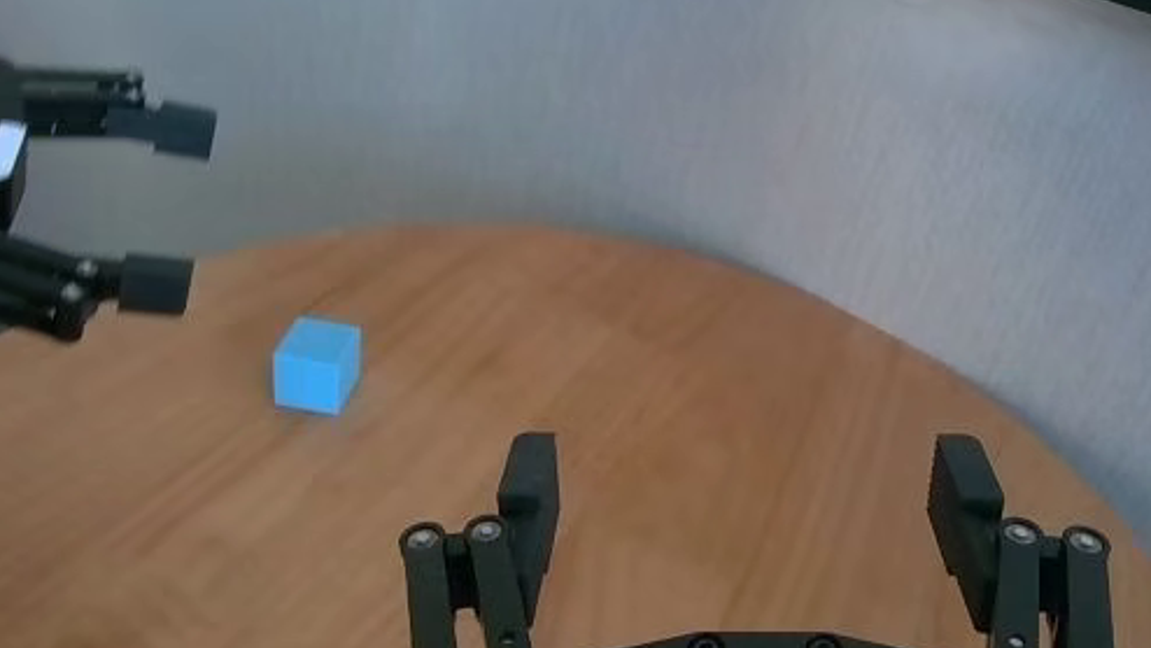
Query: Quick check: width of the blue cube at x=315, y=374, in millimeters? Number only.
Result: 37
